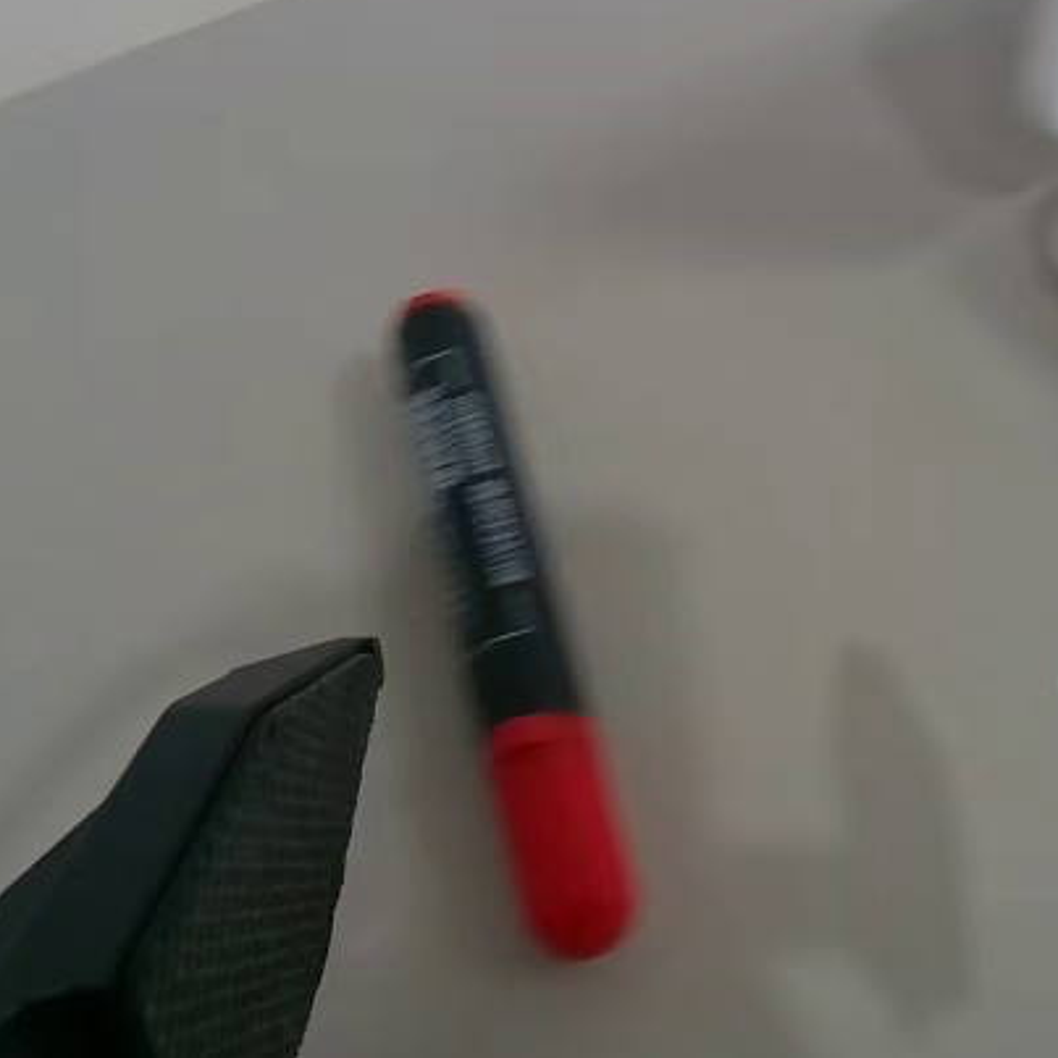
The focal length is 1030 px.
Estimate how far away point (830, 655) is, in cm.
16.7
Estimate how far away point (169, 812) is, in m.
0.065
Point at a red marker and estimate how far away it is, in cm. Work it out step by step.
Pixel: (510, 620)
Edges: (457, 637), (555, 615)
Apparent span = sqrt((555 - 457)**2 + (637 - 615)**2) = 100 px
Real span ~ 1.5 cm
Depth = focal length * real span / apparent span = 1030 * 1.5 / 100 = 15.4 cm
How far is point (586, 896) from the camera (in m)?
0.139
